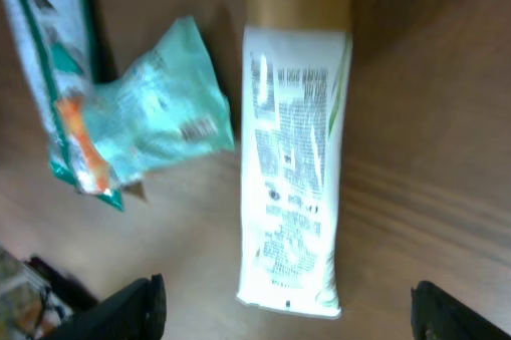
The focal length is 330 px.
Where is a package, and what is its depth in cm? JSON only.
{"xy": [296, 53], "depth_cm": 13.0}
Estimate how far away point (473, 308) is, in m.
0.175
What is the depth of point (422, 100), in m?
0.154
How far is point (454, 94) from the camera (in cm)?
14.6
